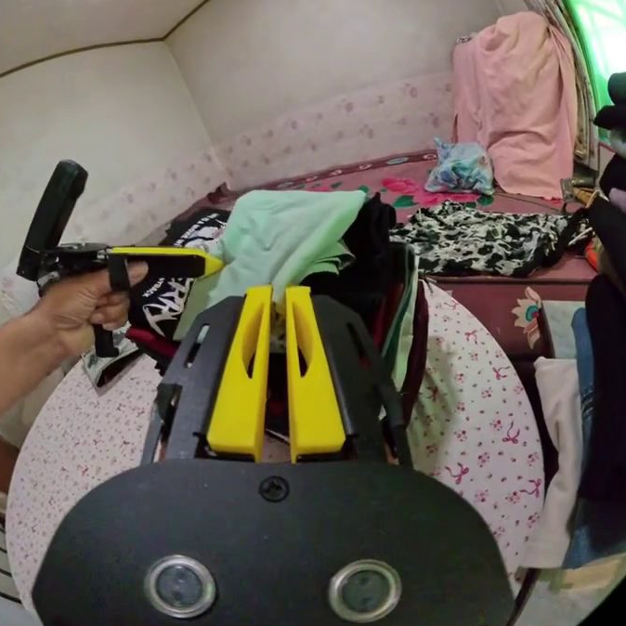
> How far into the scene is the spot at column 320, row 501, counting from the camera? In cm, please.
4.7
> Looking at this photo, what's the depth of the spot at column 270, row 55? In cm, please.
167.6
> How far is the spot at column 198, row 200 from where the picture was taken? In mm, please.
2451
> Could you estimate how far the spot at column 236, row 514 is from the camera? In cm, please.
4.2
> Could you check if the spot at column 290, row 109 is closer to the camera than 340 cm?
Yep.
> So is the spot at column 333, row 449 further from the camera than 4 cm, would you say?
Yep.
